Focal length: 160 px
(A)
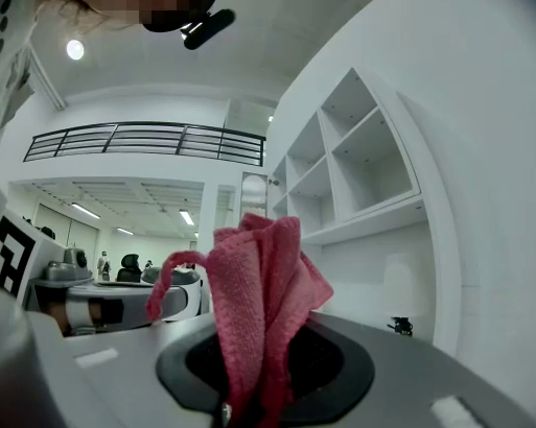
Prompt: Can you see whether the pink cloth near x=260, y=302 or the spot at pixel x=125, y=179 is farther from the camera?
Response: The spot at pixel x=125, y=179

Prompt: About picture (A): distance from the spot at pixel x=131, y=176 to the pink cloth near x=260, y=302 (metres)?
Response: 2.95 m

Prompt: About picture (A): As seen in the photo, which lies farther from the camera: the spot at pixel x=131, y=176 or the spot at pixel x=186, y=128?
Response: The spot at pixel x=186, y=128

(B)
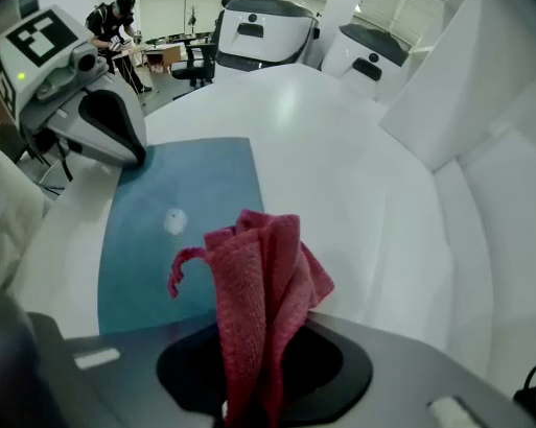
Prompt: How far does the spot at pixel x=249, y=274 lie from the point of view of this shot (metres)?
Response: 0.07 m

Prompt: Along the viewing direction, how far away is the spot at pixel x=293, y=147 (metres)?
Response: 0.21 m

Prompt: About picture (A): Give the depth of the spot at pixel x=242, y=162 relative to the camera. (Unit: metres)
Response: 2.90 m

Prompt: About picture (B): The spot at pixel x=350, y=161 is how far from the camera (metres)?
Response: 0.23 m

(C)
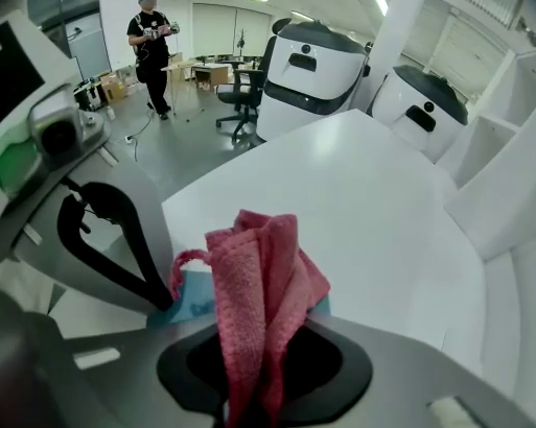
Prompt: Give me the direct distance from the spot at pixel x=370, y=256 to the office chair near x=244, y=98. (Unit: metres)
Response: 1.67 m

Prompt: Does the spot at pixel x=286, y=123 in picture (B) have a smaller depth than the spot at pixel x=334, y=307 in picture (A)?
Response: Yes

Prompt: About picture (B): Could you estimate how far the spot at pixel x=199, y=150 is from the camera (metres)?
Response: 0.17 m

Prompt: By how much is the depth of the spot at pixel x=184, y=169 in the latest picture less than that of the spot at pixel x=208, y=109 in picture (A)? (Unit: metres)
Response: 1.85 m

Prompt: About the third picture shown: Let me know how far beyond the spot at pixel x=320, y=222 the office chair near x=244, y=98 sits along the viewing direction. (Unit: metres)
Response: 1.16 m

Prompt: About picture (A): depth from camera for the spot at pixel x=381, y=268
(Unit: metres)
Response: 0.55 m

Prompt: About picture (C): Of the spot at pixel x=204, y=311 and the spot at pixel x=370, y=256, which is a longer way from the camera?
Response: The spot at pixel x=370, y=256

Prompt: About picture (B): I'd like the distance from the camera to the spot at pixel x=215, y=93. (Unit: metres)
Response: 0.25 m

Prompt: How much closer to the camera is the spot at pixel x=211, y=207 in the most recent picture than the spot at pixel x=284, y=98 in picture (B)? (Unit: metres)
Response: 0.13 m

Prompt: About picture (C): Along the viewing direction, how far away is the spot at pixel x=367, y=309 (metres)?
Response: 0.12 m

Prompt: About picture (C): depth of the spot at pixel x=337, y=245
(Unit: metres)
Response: 0.16 m

